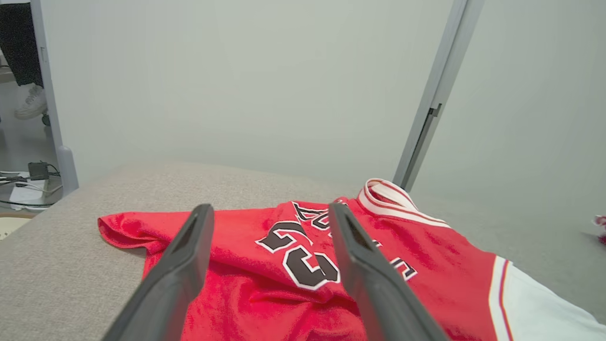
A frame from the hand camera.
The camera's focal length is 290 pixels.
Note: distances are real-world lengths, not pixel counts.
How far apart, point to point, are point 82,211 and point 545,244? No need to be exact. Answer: 26 in
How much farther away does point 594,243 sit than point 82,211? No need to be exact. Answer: 6 in
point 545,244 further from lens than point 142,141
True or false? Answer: False
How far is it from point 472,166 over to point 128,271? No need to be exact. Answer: 35 in
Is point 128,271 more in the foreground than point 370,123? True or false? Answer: True
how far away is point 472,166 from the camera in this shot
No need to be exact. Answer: 34 in
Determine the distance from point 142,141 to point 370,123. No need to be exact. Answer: 25 in
